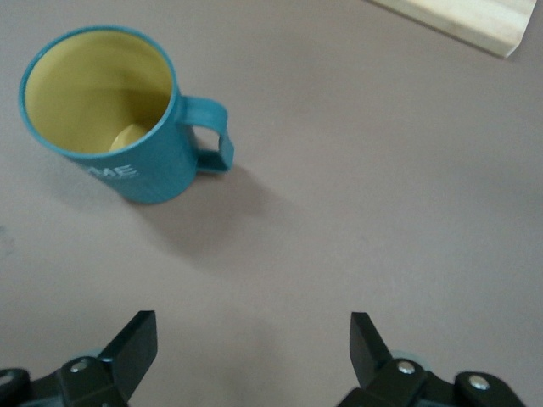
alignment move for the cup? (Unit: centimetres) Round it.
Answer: 11 centimeters left, then 13 centimeters up
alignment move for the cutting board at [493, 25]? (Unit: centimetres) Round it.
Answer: 21 centimeters right, then 22 centimeters up
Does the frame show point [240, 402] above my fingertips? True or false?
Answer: false
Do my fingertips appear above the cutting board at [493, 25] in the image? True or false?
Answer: false
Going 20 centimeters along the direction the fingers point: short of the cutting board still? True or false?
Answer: false
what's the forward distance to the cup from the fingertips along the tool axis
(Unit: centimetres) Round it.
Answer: about 8 centimeters
